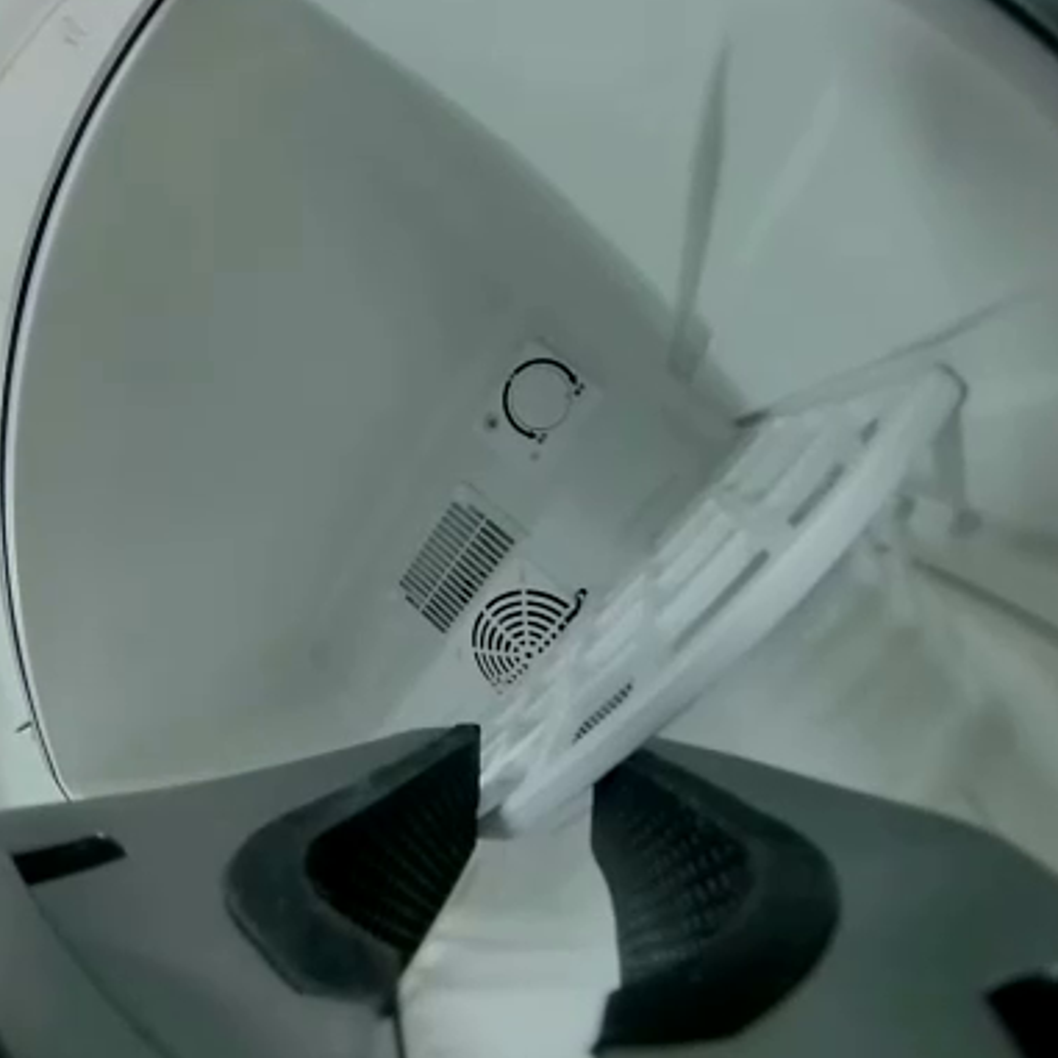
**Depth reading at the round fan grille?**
10.0 inches

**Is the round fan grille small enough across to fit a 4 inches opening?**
Yes

